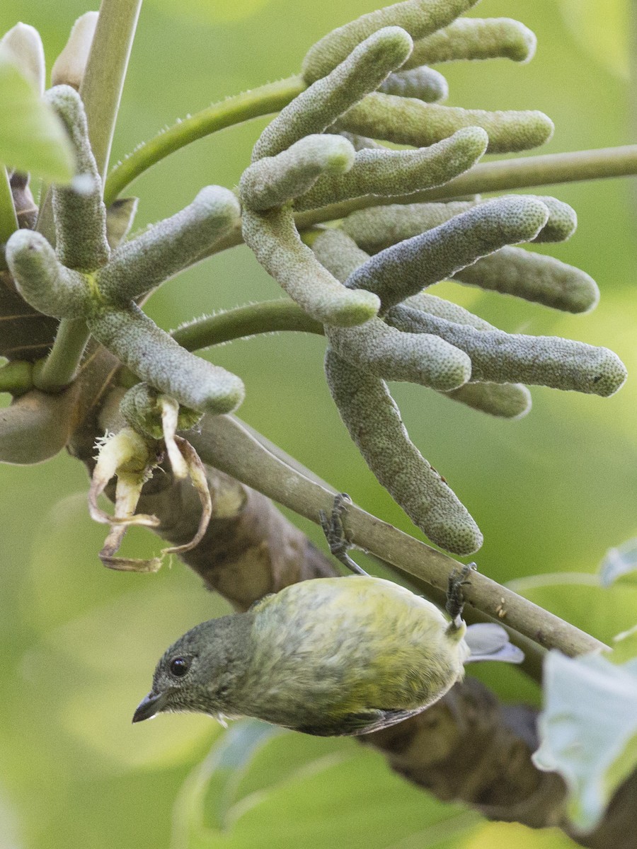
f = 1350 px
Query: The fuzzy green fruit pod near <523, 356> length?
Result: 5.2 centimeters.
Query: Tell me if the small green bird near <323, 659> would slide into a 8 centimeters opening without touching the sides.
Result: Yep.
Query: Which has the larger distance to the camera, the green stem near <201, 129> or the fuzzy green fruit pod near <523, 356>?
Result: The green stem.
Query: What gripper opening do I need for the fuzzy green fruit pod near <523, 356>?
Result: 1.0 centimeters.
